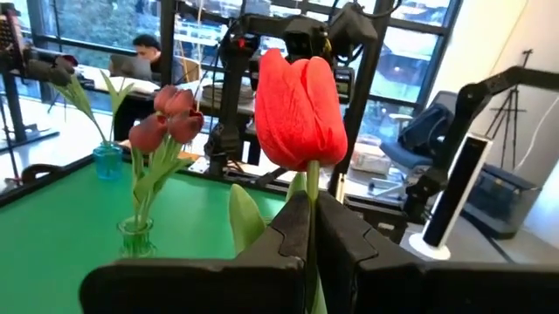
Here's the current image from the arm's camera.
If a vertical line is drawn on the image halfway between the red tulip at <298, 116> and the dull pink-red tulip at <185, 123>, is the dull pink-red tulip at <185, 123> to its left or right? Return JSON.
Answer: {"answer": "left"}
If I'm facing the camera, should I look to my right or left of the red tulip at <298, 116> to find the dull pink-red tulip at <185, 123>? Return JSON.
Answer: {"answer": "right"}
